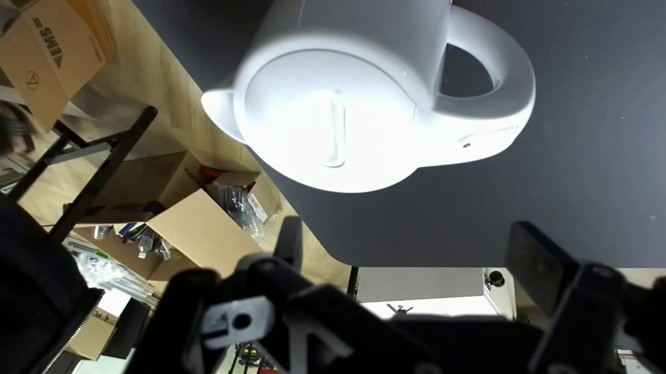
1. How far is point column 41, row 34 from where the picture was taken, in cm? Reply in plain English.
The camera is separated from point column 41, row 34 by 110.6 centimeters.
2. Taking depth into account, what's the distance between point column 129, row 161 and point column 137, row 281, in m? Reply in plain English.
A straight line from point column 129, row 161 to point column 137, row 281 would be 1.744 meters long.
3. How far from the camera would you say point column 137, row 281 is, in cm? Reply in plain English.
The distance from the camera to point column 137, row 281 is 331.5 centimeters.
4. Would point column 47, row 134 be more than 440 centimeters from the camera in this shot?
Nope
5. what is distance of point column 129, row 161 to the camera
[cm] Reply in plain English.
Point column 129, row 161 has a depth from the camera of 199.6 centimeters.
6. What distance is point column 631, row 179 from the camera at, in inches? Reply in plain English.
The distance from the camera to point column 631, row 179 is 17.1 inches.
